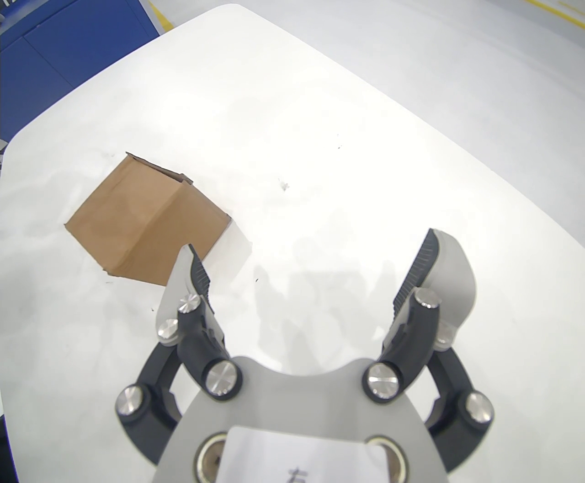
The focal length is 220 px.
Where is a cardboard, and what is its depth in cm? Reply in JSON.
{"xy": [135, 223], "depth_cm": 15.1}
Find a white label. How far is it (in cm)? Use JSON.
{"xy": [254, 455], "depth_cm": 4.3}
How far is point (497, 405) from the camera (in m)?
0.145
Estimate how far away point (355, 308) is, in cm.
18.7
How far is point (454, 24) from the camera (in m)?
1.442
